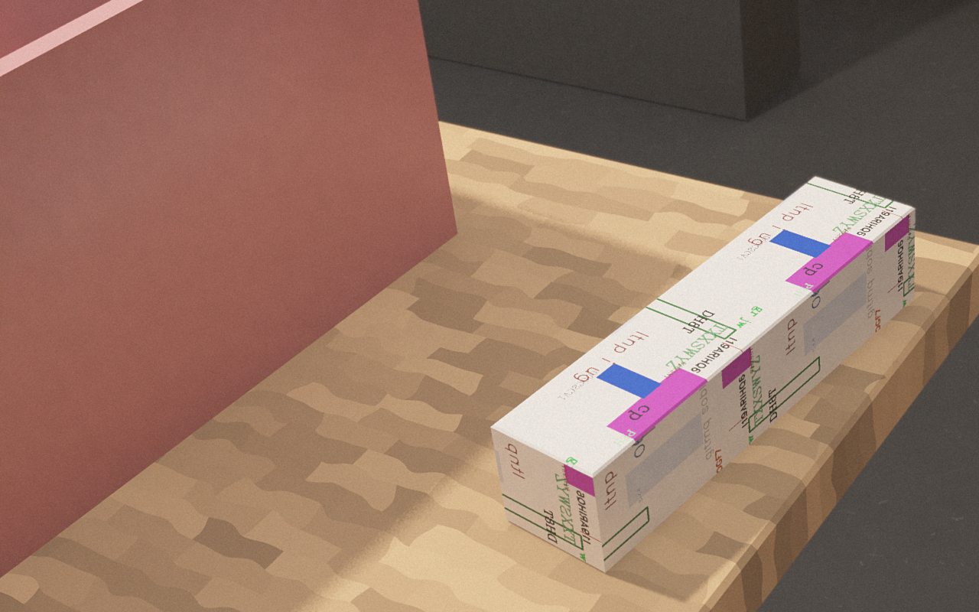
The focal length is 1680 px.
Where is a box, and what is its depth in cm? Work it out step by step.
Position in the image: (703, 371)
Edge pixels: (654, 300), (767, 427)
Apparent span = √((767 - 654)² + (427 - 300)²) = 170 px
Actual span ≈ 6.1 cm
Depth = focal length · actual span / apparent span = 1680 · 6.1 / 170 = 60.3 cm
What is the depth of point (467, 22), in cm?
237.6
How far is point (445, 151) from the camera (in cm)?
81.2
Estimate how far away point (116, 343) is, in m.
0.611
